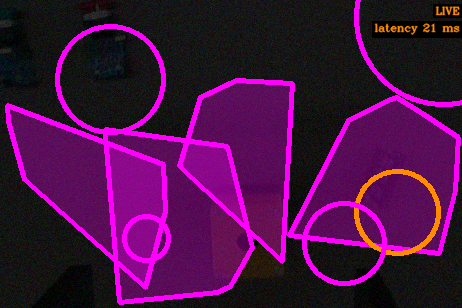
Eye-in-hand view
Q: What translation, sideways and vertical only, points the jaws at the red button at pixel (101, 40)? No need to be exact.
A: left 6 in, up 4 in
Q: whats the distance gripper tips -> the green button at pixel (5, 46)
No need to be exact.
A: 15 in
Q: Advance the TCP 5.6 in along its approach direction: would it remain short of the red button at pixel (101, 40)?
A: yes
